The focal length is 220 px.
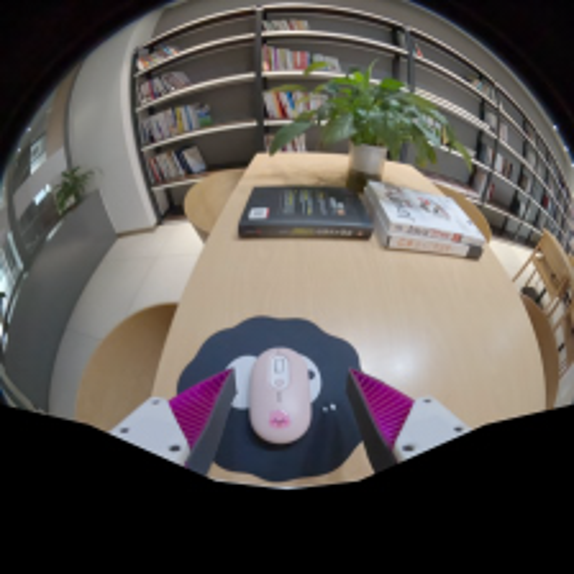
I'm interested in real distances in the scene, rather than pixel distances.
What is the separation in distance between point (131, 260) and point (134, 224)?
1.633 feet

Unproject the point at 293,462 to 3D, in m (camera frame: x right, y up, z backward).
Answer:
(0.006, -0.175, -0.170)

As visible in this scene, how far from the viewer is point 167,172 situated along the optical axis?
168.7cm

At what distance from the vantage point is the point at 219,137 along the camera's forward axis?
1.628m

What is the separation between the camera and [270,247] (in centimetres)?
39.3

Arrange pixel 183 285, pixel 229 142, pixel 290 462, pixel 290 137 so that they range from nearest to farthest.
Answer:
pixel 290 462
pixel 290 137
pixel 183 285
pixel 229 142

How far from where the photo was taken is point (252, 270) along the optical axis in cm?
35.5

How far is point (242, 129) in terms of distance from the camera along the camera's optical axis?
1.580 meters

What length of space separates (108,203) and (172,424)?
100.10 inches

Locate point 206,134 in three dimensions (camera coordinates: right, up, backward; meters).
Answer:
(-0.742, 1.386, -1.597)

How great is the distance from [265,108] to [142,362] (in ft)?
5.821

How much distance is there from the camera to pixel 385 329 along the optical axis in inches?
10.82

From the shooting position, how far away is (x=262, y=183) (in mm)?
594

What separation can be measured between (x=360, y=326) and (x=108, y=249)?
8.512 ft

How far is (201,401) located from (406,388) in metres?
0.225

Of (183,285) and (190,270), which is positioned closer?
(183,285)

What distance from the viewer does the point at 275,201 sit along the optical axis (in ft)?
1.479

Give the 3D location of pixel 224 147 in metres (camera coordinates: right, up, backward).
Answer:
(-0.581, 1.275, -1.712)

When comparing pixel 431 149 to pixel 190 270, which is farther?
pixel 190 270

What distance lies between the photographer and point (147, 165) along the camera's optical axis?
1577mm

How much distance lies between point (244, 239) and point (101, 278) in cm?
198.4

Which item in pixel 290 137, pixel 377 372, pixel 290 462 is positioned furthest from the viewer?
pixel 290 137
